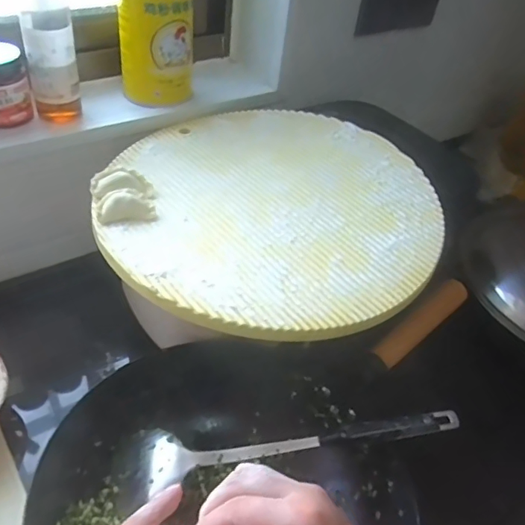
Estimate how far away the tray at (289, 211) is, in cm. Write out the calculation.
Endpoints: (91, 225), (445, 225)
Actual size ≈ 41.1 cm
Size in pixels = 445 - 91 = 354 px
Focal length ≈ 530 px
Distance = focal length × actual size / size in pixels = 530 × 41.1 / 354 = 61.5 cm
